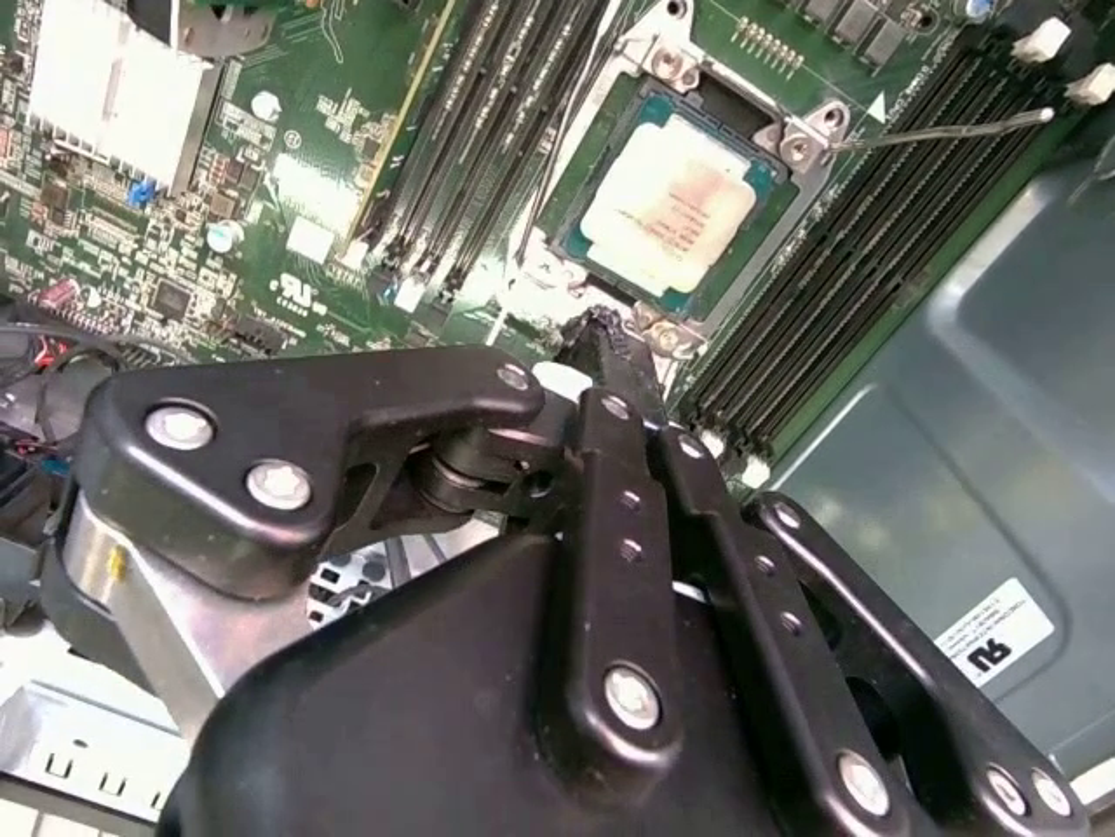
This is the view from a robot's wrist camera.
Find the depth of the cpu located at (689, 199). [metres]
0.211 m
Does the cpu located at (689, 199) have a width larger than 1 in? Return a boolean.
true
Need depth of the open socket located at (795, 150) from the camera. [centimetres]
20.6 cm
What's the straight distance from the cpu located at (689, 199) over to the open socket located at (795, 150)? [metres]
0.034 m
